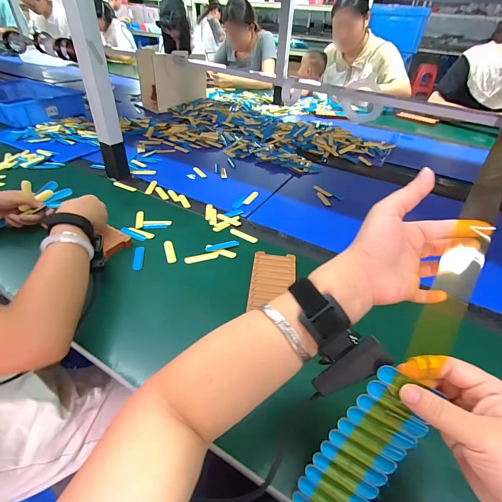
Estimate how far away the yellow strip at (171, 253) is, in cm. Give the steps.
Edge pixels: (167, 240), (172, 263)
Physical size ≈ 4.4 cm
Size in pixels = √((172 - 167)² + (263 - 240)²) = 24 px
Focal length ≈ 290 px
Depth = focal length · physical size / size in pixels = 290 · 4.4 / 24 = 53.2 cm
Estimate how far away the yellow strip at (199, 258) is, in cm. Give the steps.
Edge pixels: (184, 261), (218, 254)
Physical size ≈ 6.5 cm
Size in pixels = √((218 - 184)² + (261 - 254)²) = 35 px
Depth = focal length · physical size / size in pixels = 290 · 6.5 / 35 = 53.9 cm
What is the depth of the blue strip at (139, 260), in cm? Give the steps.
Edge pixels: (140, 246), (136, 271)
Physical size ≈ 4.5 cm
Size in pixels = √((140 - 136)² + (271 - 246)²) = 25 px
Depth = focal length · physical size / size in pixels = 290 · 4.5 / 25 = 52.2 cm
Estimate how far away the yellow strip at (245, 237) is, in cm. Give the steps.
Edge pixels: (230, 229), (257, 242)
Physical size ≈ 6.0 cm
Size in pixels = √((257 - 230)² + (242 - 229)²) = 30 px
Depth = focal length · physical size / size in pixels = 290 · 6.0 / 30 = 58.0 cm
